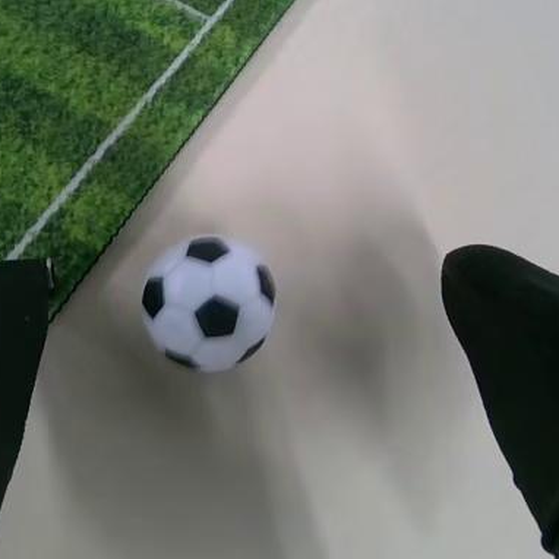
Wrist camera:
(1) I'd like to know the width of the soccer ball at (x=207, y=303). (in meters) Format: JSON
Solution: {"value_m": 0.022}
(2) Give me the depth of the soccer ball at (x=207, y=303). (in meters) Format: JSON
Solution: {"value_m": 0.092}
